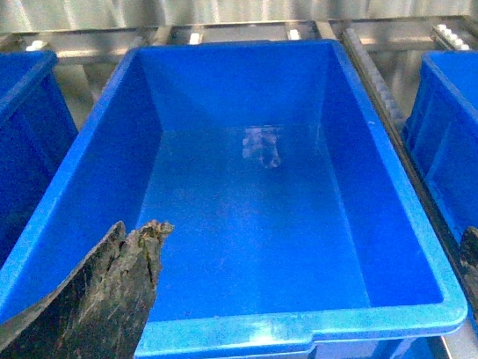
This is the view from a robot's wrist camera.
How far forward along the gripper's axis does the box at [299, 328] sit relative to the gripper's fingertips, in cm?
6.9 cm.
